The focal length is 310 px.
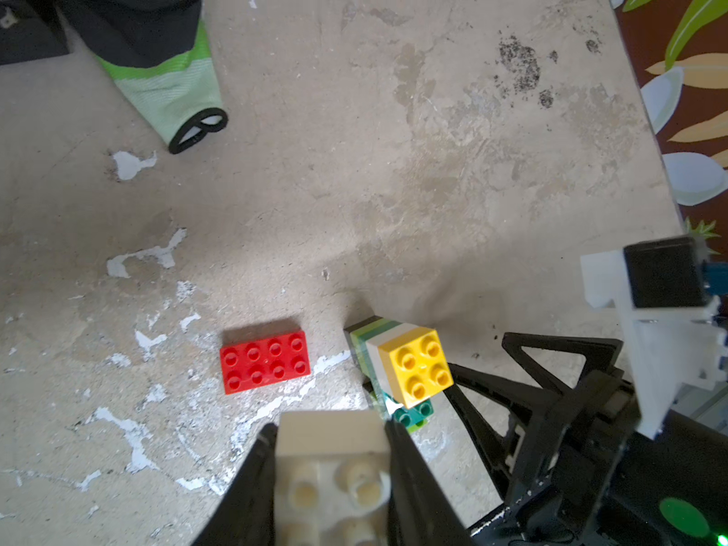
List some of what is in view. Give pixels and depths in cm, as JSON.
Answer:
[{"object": "white brick", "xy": [333, 467], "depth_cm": 7.9}]

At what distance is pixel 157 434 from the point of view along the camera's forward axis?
0.704ft

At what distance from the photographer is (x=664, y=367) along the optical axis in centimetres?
17.5

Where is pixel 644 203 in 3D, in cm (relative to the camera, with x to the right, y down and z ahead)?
(32.3, -7.6, 38.7)

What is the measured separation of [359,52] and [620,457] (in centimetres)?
33.0

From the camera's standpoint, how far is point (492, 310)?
313 millimetres

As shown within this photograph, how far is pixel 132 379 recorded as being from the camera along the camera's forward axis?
0.690 ft

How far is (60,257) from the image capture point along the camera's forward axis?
0.650 feet

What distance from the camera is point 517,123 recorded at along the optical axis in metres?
0.333

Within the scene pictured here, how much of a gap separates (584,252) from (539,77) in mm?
183

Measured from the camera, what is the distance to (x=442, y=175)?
30.1cm

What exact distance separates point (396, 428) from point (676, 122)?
56.4 centimetres

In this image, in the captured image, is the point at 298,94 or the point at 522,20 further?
the point at 522,20

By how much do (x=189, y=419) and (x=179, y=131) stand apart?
0.654ft

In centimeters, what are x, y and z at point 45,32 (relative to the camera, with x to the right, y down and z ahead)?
(-21.1, -14.9, 18.0)

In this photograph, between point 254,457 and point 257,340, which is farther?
point 257,340

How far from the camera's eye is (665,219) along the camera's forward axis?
39.7 cm
